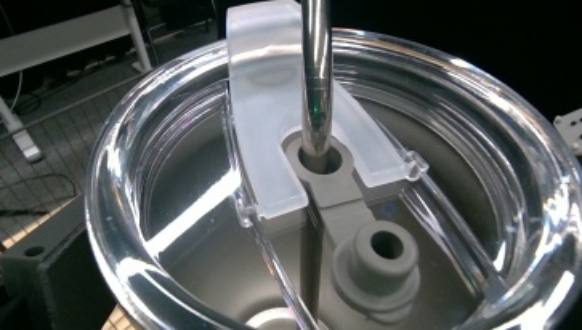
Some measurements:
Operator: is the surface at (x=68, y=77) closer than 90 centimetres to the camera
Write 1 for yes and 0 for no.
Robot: 0
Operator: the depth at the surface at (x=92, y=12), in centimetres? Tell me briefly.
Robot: Looking through the camera, the surface at (x=92, y=12) is about 179.8 centimetres away.
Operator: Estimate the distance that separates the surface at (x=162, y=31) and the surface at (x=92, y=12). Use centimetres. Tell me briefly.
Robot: Taking depth into account, the surface at (x=162, y=31) and the surface at (x=92, y=12) are 48.2 centimetres apart.
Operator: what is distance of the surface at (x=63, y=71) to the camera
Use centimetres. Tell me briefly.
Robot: The surface at (x=63, y=71) lies at roughly 199.4 centimetres from the camera.
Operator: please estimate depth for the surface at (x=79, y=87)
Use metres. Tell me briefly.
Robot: Seen from the camera, the surface at (x=79, y=87) lies at a depth of 1.961 metres.
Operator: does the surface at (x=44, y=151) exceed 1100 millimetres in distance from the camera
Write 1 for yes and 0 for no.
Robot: 1
